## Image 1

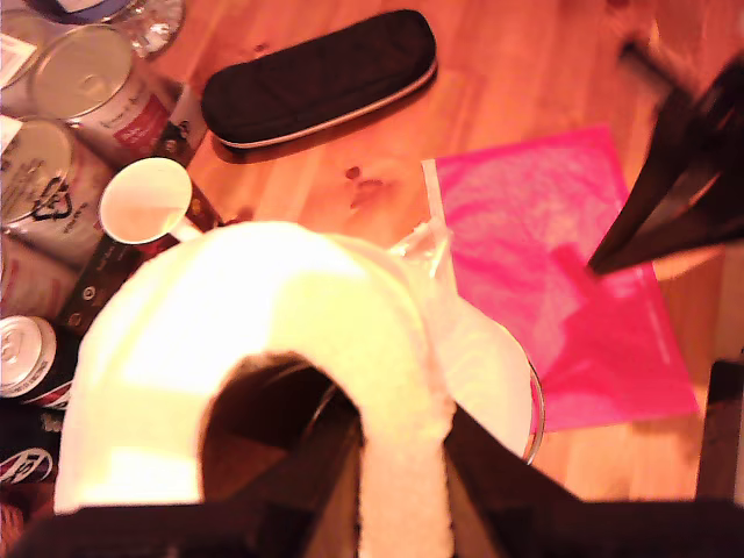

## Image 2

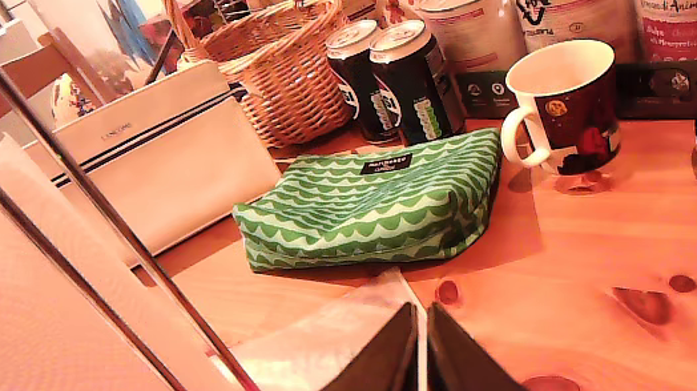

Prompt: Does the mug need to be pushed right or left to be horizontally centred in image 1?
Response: right

